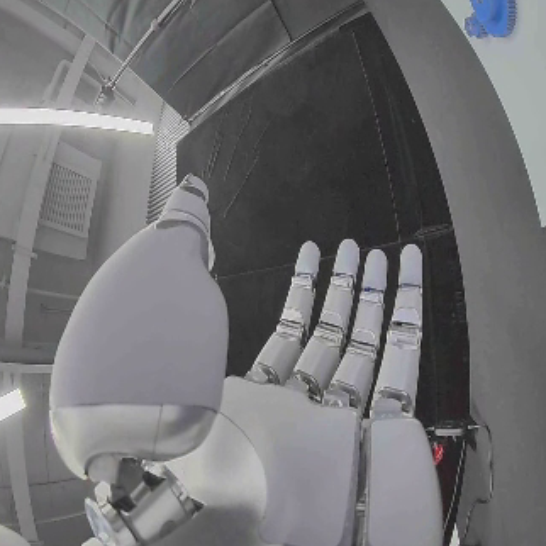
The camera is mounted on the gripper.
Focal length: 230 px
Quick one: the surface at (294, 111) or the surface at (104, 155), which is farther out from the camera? surface at (104, 155)
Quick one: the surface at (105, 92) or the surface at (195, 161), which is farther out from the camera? surface at (195, 161)
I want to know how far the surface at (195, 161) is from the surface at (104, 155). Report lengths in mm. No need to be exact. 1140
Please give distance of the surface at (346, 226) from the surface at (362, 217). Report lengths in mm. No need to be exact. 61
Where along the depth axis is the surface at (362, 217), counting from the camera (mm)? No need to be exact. 804
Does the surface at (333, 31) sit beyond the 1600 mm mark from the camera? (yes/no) No.
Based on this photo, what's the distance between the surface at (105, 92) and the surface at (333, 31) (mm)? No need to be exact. 1078
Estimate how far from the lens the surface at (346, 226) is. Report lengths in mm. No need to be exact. 825
